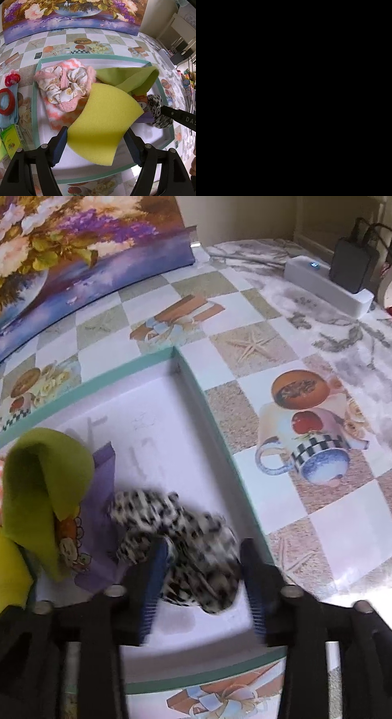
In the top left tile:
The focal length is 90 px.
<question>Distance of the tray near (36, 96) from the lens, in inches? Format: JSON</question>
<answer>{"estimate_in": 5.3}</answer>
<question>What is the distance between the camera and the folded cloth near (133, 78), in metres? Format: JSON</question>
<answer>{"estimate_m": 0.139}</answer>
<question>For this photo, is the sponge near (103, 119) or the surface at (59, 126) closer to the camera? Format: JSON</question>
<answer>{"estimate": "sponge near (103, 119)"}</answer>
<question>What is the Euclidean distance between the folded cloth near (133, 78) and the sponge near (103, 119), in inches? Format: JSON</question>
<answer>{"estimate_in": 3.3}</answer>
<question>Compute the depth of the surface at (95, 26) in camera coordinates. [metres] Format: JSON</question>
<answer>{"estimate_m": 0.280}</answer>
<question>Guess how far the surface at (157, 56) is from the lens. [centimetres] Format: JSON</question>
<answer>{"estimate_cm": 32.5}</answer>
